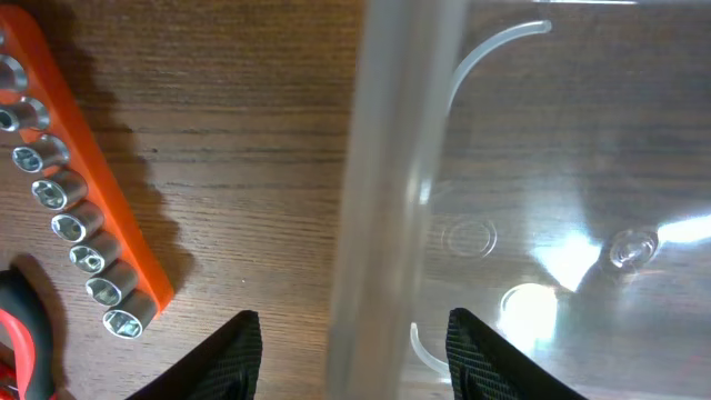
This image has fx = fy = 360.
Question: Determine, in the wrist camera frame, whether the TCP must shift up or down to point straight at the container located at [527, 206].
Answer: up

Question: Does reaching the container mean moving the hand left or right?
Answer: right

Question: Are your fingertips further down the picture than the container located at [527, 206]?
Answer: yes

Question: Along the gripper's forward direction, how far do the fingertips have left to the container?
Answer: 46 mm

